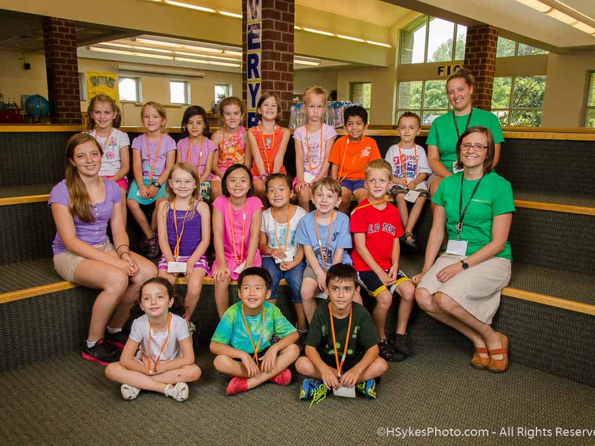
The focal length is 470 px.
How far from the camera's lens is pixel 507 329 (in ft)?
7.74

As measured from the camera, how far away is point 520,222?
107 inches

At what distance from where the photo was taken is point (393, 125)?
5664 millimetres

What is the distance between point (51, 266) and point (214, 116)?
21.0 feet

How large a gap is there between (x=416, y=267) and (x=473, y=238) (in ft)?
1.45

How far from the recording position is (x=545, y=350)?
2272 mm

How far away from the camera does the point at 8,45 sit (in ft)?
37.6

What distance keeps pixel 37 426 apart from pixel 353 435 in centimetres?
123

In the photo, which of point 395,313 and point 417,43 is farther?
point 417,43

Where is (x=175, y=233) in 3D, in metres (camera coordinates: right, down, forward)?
(-0.70, 0.06, 2.66)

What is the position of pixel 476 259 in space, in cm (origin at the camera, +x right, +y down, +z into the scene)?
(89, 18, 236)

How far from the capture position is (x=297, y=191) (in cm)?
316

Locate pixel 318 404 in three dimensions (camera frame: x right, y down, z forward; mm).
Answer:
(91, 774, 2002)

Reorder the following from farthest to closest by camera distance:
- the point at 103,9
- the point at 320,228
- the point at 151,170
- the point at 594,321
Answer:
the point at 103,9 → the point at 151,170 → the point at 320,228 → the point at 594,321

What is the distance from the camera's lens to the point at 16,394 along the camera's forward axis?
80.4 inches

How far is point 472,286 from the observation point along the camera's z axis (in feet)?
7.46

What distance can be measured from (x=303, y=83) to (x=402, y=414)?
54.9ft

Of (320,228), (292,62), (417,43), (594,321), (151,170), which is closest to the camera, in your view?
(594,321)

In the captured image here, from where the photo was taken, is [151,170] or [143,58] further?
[143,58]

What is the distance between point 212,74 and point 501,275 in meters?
16.7

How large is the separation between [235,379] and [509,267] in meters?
1.47

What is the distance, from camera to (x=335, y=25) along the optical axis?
1141cm
